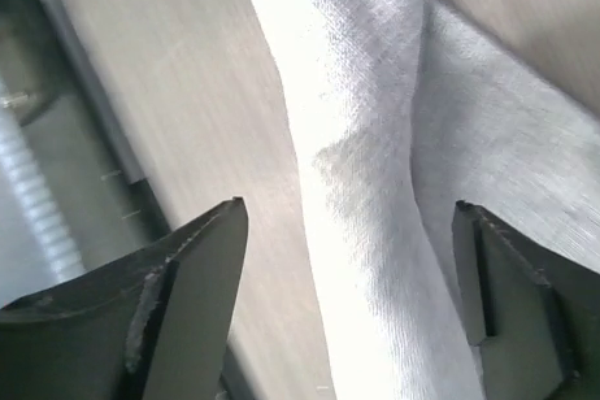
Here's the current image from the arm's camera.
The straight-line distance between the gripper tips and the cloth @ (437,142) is 5cm.
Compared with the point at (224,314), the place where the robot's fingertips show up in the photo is higher.
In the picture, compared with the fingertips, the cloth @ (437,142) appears higher.
